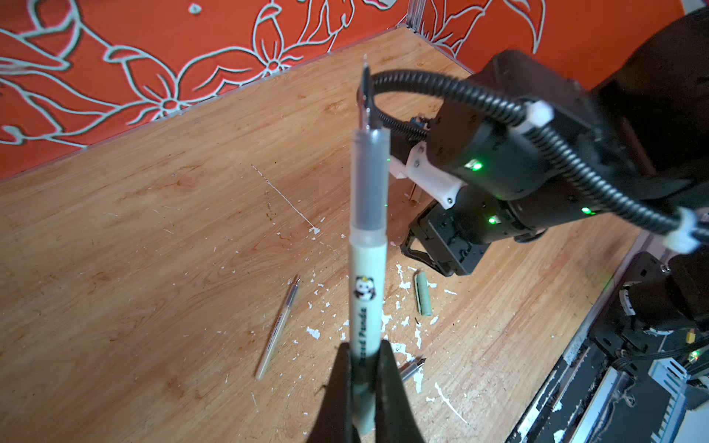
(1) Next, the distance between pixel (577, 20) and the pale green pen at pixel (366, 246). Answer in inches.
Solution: 27.9
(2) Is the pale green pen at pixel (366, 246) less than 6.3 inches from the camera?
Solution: yes
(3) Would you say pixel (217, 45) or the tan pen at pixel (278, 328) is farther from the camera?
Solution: pixel (217, 45)
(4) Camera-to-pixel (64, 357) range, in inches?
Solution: 11.8
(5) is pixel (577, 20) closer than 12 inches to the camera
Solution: no
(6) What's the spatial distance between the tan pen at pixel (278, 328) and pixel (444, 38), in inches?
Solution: 32.3
